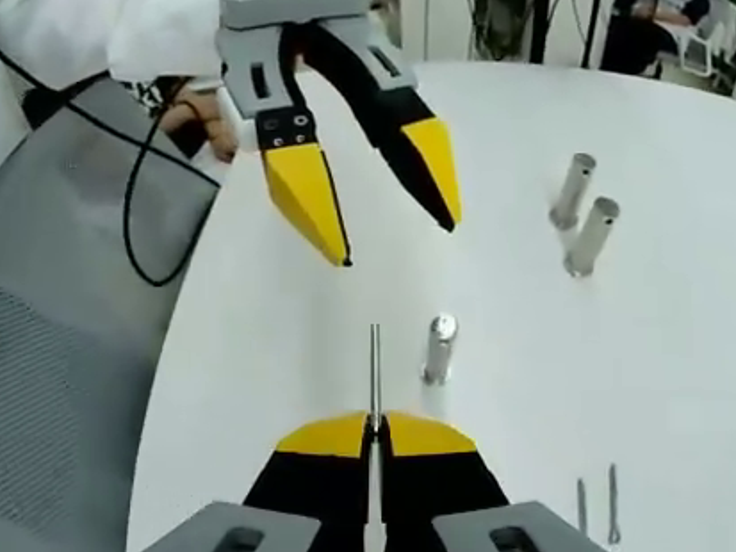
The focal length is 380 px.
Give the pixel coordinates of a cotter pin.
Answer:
[373, 378]

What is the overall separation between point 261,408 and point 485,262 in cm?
18.8

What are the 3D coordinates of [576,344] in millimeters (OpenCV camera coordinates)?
(140, 48, 225)

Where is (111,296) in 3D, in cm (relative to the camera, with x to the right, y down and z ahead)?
(-20.6, 2.1, 25.3)

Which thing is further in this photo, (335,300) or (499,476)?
(335,300)

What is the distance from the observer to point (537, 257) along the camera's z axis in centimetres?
27.0

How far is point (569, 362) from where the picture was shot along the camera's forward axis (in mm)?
218

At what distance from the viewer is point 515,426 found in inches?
7.88

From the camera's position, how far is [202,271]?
29.2 cm

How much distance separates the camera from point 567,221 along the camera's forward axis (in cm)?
28.1

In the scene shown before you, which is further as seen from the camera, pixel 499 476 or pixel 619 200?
pixel 619 200

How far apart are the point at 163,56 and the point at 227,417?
25.1 cm

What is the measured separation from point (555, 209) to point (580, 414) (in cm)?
17.3

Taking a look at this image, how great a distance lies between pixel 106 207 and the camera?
0.834 ft

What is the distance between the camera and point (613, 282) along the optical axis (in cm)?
24.9

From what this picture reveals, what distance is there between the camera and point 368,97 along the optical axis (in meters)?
0.155

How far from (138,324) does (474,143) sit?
364 millimetres
